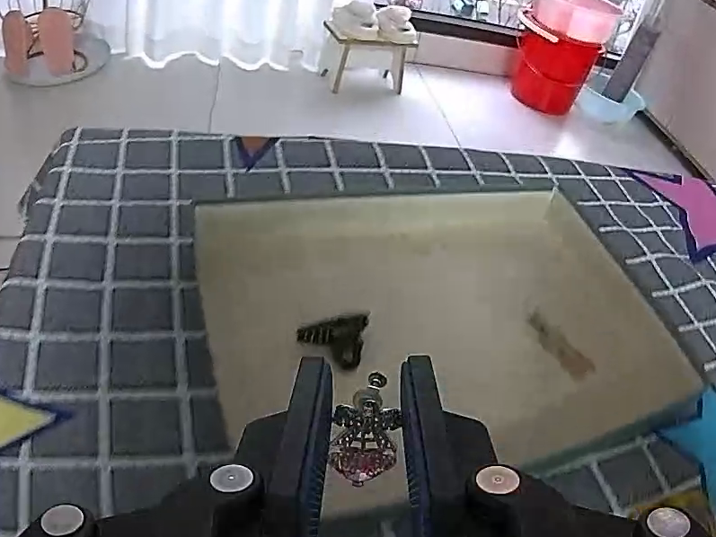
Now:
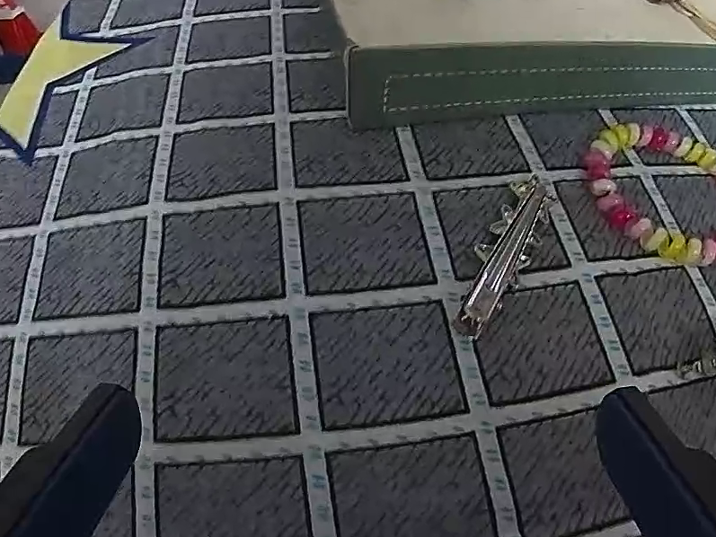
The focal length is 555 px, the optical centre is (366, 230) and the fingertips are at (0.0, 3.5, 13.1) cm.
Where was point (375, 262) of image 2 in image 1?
out of view
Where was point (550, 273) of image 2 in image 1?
out of view
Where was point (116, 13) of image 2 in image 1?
[36, 367]
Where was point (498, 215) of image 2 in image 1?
out of view
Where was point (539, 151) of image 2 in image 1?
out of view
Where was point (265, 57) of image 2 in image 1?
[179, 457]
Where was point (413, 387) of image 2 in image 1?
out of view
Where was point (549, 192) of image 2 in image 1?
out of view
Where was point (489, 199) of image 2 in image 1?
out of view
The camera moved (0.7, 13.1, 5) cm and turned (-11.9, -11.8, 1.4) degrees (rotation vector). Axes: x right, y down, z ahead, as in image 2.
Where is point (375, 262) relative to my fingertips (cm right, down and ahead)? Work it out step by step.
Match in image 1: out of view, so can't triangulate
Depth by eye ≈ 16.2 cm
Right of the camera = (x − centre x) × depth ÷ focal length = (375 − 366) × 16.2 ÷ 555 = 0.3 cm
Down from the camera = (y − centre y) × depth ÷ focal length = (262 − 230) × 16.2 ÷ 555 = 0.9 cm
Offset = (right, down, depth) − fingertips = (0.3, 0.9, 16.2) − (0.0, 3.5, 13.1) = (0.3, -2.6, 3.1) cm
Between the fingers? no
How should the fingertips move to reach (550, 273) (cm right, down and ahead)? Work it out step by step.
Match in image 1: out of view, so can't triangulate
Depth by eye ≈ 16.1 cm
Right of the camera ≈ 5.6 cm
Down from the camera ≈ 1.3 cm
Offset = (right, down, depth) − fingertips = (5.6, 1.3, 16.1) − (0.0, 3.5, 13.1) = (5.6, -2.2, 3.0) cm
Between the fingers? no
